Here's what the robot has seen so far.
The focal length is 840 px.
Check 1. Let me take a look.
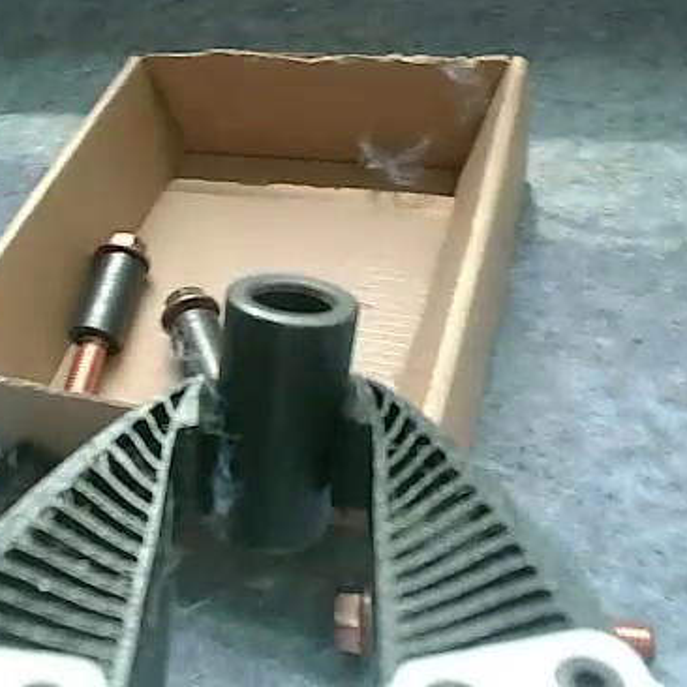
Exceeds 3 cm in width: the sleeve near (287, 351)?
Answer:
nope
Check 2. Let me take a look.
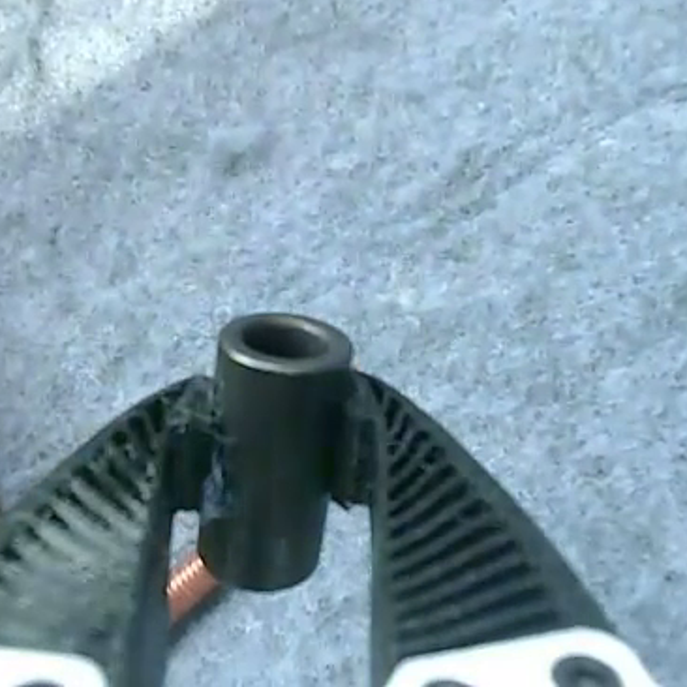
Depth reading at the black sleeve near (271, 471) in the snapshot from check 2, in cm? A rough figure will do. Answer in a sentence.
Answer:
It's roughly 11 cm from the lens.
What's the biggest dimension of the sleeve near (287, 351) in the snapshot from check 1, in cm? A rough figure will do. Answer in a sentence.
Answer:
I'd put the sleeve near (287, 351) in the snapshot from check 1 at 4 cm.
